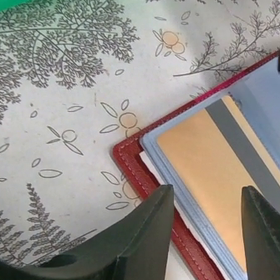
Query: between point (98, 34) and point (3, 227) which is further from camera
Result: point (98, 34)
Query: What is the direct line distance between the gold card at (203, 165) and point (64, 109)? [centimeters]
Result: ~7.7 centimetres
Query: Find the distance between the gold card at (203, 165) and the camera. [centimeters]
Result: ~18.9 centimetres
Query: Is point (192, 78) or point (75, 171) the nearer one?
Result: point (75, 171)
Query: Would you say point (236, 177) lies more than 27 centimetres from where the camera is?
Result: no
